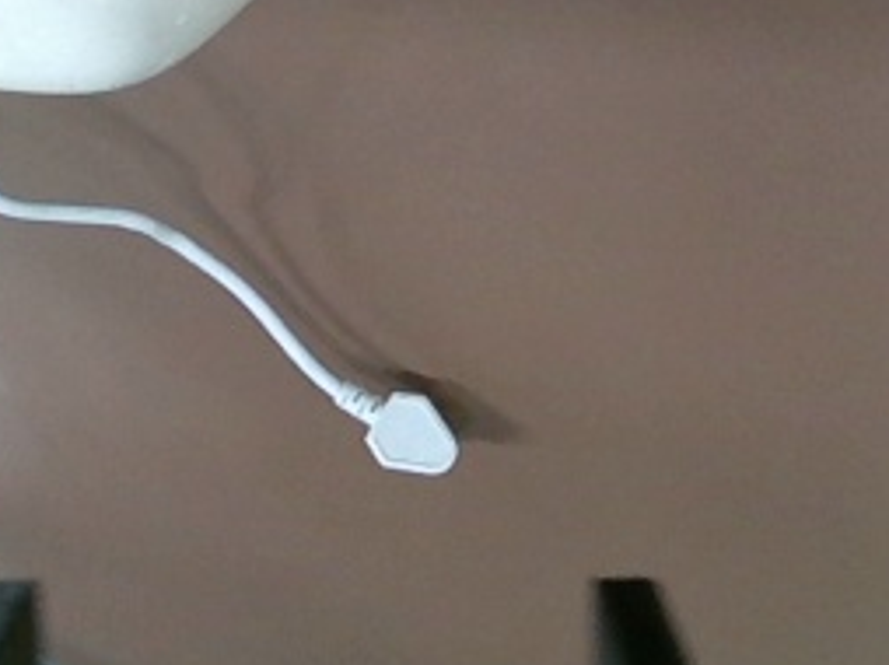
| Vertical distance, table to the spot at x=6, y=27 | 16.3 cm. |
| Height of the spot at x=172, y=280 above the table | 0.0 cm. |
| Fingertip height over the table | 26.2 cm. |
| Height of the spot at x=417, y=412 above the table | 1.7 cm. |
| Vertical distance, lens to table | 33.3 cm. |
